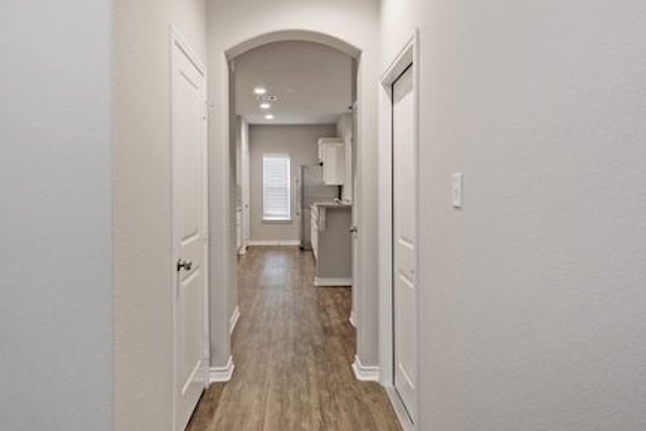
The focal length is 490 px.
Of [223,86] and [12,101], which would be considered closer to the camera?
[12,101]

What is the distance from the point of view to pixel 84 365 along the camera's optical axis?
1.50 meters

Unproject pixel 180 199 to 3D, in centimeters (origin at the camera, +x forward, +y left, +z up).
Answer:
(232, 69, 8)

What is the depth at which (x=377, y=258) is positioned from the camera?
3228 millimetres

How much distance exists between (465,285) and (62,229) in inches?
50.9

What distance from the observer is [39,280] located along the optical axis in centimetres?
148

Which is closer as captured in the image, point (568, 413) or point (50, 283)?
point (568, 413)

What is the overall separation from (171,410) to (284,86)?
501cm

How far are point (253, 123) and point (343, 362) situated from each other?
7501mm

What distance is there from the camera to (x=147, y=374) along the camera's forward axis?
1.85 m

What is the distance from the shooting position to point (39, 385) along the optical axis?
59.0 inches

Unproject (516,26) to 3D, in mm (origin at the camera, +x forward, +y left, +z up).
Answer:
(1228, -482, 474)

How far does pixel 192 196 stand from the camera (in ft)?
8.59

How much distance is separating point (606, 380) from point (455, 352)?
86cm

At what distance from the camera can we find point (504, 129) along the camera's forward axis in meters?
1.32

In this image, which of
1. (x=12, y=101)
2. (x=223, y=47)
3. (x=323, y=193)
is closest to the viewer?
(x=12, y=101)

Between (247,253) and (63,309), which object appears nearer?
(63,309)

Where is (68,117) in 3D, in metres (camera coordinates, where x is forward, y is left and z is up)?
(1.47, 0.79, 0.30)

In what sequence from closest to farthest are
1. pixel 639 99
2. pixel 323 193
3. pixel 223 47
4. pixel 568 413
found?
pixel 639 99 → pixel 568 413 → pixel 223 47 → pixel 323 193

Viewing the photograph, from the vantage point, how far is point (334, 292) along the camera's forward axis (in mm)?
5913

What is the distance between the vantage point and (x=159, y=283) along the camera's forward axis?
6.58 feet

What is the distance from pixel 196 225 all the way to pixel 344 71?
3.58 metres

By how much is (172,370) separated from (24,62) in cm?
140
